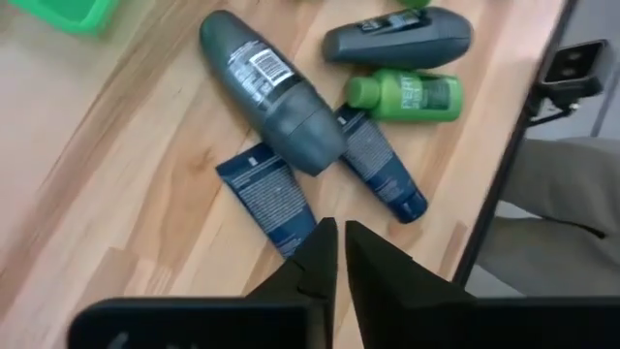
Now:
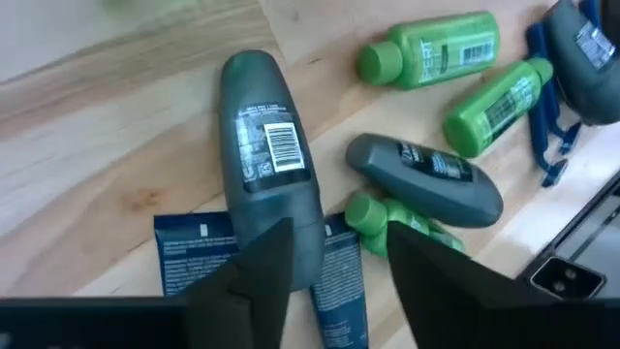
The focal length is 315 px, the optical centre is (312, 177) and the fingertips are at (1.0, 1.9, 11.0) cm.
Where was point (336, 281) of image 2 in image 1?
[368, 153]
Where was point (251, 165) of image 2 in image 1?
[256, 91]
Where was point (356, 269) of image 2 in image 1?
[380, 138]
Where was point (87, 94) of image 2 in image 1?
[126, 109]
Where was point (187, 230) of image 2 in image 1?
[242, 166]
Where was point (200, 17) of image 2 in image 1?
[162, 14]
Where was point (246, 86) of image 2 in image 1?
[222, 42]
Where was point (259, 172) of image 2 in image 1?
[263, 92]
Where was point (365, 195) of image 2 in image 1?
[355, 78]
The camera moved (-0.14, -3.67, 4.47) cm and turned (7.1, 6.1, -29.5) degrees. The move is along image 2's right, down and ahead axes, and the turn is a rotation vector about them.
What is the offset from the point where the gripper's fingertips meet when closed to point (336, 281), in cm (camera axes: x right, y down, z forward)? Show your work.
In image 1: (368, 153)
Lens distortion: small
With the camera's turn undone = (368, 153) rotated by (-7.1, -6.1, 29.5) degrees = (330, 212)
Shift in y = 212 − 281 = -69 px
Pixels from centre = 212 − 177 = 35 px
Depth = (focal length × move down − pixels from centre × move ahead) / shift = (315 × (-3.67) − 35 × 4.47) / (-69) = (-1156.05 − 156.45) / (-69) = -1312.5 / (-69) = 19.0 cm
Right of the camera = (x − centre x) × depth / focal length = (336 − 312) × 19.0 / 315 = 1.4 cm
Down from the camera = (y − centre y) × depth / focal length = (281 − 177) × 19.0 / 315 = 6.3 cm
From the fingertips = (right, down, depth) − fingertips = (1.4, 6.3, 19.0) − (1.0, 1.9, 11.0) = (0.4, 4.4, 8.0) cm
Would closing now pinch that exact spot? no
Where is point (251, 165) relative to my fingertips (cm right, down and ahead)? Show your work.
In image 1: (256, 91)
Lens distortion: small
With the camera's turn undone = (256, 91) rotated by (-7.1, -6.1, 29.5) degrees = (264, 105)
Shift in y = 105 − 165 = -60 px
Pixels from centre = 105 − 177 = -72 px
Depth = (focal length × move down − pixels from centre × move ahead) / shift = (315 × (-3.67) − (-72) × 4.47) / (-60) = (-1156.05 − (-321.84)) / (-60) = -834.21 / (-60) = 13.9 cm
Right of the camera = (x − centre x) × depth / focal length = (251 − 312) × 13.9 / 315 = -2.7 cm
Down from the camera = (y − centre y) × depth / focal length = (165 − 177) × 13.9 / 315 = -0.5 cm
From the fingertips = (right, down, depth) − fingertips = (-2.7, -0.5, 13.9) − (1.0, 1.9, 11.0) = (-3.7, -2.4, 2.9) cm
Would closing now pinch that exact spot? no
